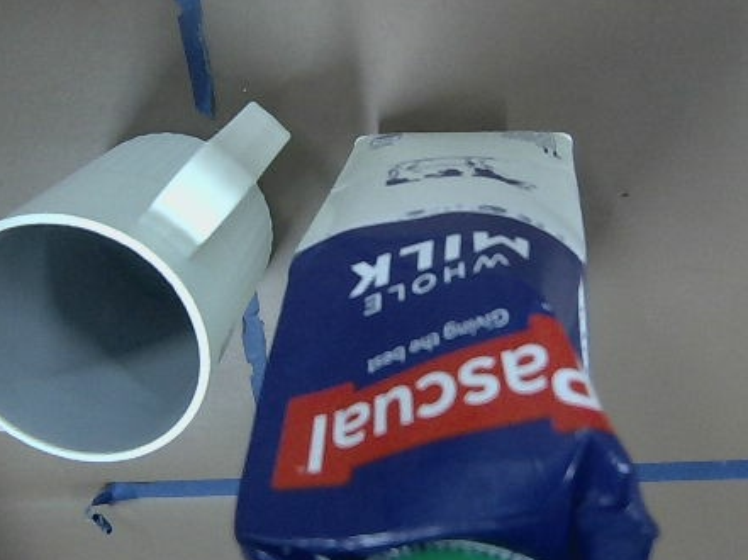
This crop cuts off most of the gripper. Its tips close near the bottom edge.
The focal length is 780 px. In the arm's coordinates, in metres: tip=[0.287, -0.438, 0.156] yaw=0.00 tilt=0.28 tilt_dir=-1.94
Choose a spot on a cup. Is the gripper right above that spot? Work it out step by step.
Cup: pixel (89, 309)
Where the gripper would land: (450, 262)
Offset right in the picture ≈ -0.130 m
Offset up in the picture ≈ -0.006 m
Picture right, in the arm's axes = (cos(yaw), sin(yaw)) = (cos(0.00), sin(0.00)) = (1.000, 0.000)
Picture up, in the arm's axes = (-sin(yaw), cos(yaw)) = (0.000, 1.000)
Move = offset right × picture right + offset up × picture up = -0.130 × (1.000, 0.000) + (-0.006) × (0.000, 1.000) = (-0.130, -0.006) m
New position = tip + move = (0.287, -0.438) + (-0.130, -0.006) = (0.157, -0.444) m
Length of the move = √((-0.130)² + (-0.006)²) = 0.130 m
Lined up (within 0.02 m)? 0.130 ≥ 0.02, so no
